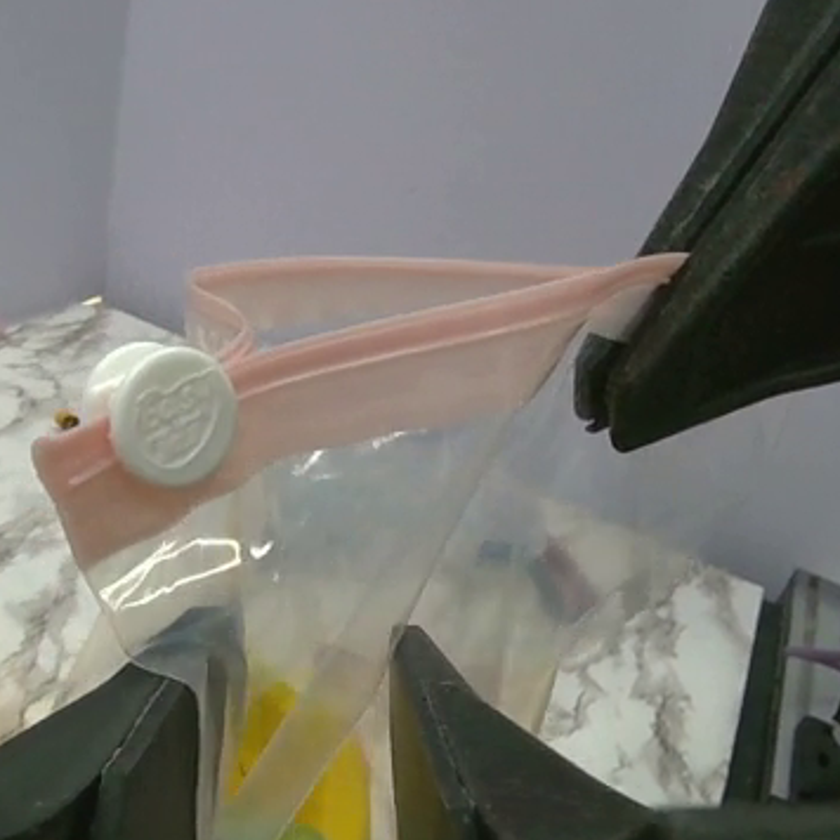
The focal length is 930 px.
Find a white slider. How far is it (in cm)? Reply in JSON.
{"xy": [168, 411], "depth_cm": 10.4}
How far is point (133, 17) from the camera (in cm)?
85.7
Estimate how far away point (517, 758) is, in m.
0.090
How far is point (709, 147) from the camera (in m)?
0.137
